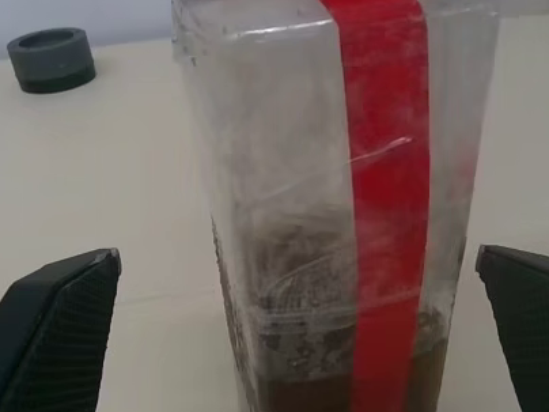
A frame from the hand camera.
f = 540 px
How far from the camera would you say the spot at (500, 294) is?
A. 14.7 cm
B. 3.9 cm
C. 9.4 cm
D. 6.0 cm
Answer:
C.
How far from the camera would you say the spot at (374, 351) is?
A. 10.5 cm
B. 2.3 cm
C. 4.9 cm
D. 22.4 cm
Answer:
A.
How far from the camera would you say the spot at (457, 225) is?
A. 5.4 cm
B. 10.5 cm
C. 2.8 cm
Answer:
B.
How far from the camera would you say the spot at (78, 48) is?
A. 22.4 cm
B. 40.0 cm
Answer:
B.
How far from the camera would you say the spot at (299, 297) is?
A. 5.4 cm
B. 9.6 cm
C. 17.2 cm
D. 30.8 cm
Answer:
B.
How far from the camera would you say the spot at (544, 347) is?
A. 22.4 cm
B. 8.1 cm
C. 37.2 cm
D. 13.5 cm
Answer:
B.
